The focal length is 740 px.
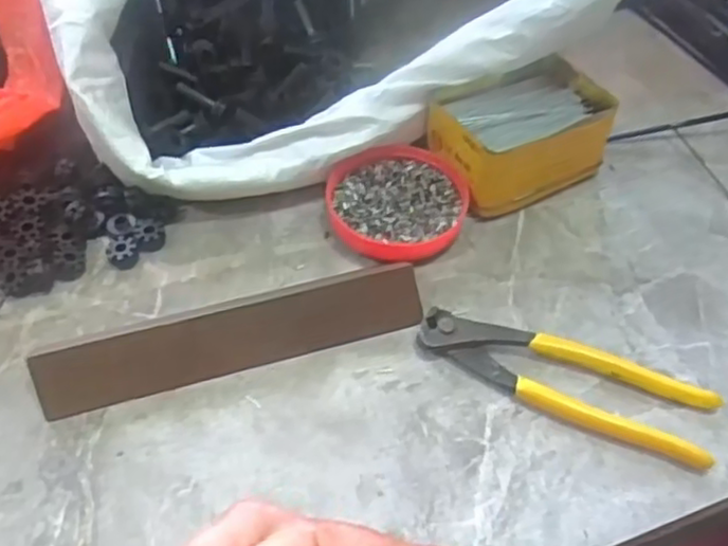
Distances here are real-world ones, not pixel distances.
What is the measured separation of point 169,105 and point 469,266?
0.238 metres

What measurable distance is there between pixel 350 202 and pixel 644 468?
0.783 feet

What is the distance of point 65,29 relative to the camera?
0.465 metres

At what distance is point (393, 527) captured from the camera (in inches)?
14.30

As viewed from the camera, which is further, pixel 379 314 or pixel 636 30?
pixel 636 30

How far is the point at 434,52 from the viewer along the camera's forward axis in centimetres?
48.6

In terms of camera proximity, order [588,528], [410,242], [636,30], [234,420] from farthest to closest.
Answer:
[636,30] > [410,242] > [234,420] > [588,528]

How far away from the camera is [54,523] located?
0.361 m

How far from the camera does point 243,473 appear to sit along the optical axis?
0.379 meters

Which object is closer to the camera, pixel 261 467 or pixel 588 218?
pixel 261 467

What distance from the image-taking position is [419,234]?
0.476 metres

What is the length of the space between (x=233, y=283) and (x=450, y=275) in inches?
5.37

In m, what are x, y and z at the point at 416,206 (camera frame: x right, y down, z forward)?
(0.035, -0.044, 0.492)

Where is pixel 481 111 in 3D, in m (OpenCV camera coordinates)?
(0.082, -0.113, 0.514)

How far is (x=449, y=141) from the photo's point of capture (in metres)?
0.490

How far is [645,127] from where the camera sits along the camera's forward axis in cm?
57.3

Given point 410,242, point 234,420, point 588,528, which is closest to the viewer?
point 588,528

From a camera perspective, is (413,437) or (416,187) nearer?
(413,437)

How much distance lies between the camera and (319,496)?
1.228ft

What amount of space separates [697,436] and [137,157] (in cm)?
36.6

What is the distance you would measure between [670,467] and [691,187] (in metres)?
0.228

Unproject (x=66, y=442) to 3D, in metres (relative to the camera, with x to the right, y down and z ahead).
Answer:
(-0.157, 0.089, 0.387)

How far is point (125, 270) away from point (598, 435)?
11.79 inches
